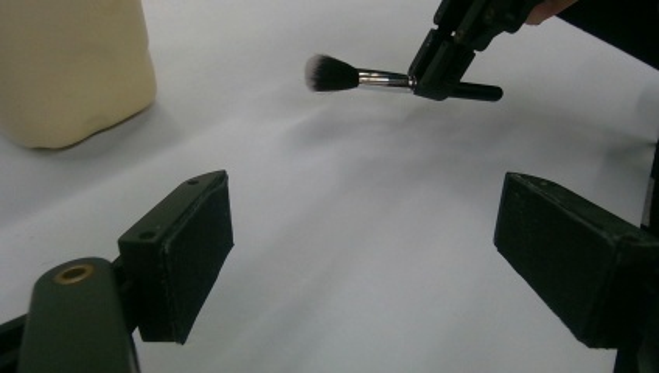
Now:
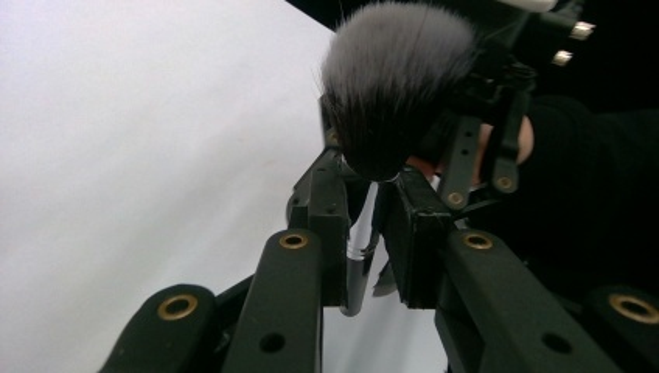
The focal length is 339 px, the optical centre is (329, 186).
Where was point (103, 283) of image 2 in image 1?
[300, 147]
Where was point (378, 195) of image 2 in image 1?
moved
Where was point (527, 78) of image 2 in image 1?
moved
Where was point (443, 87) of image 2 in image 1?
moved
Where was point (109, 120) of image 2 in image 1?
[300, 39]
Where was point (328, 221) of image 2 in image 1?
moved
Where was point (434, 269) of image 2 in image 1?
on the gripper
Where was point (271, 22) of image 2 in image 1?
out of view
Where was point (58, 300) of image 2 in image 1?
[270, 151]
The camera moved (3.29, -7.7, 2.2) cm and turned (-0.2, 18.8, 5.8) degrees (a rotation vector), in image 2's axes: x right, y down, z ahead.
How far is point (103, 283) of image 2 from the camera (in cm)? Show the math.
Same point in image 1: (300, 147)
Lens distortion: small
With the camera's turn undone = (300, 147) rotated by (0.2, -18.8, -5.8) degrees = (176, 152)
Disparity in y = 152 - 283 = -131 px
Pixels from centre = 152 - 186 = -34 px
Depth = (focal length * move down - pixels from centre * move ahead) / disparity = (339 * (-7.7) - (-34) * 2.2) / (-131) = (-2610.3 - (-74.8)) / (-131) = -2535.5 / (-131) = 19.4 cm
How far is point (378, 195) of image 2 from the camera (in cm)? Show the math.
Same point in image 1: it moved, so can't triangulate
Depth: about 10.2 cm
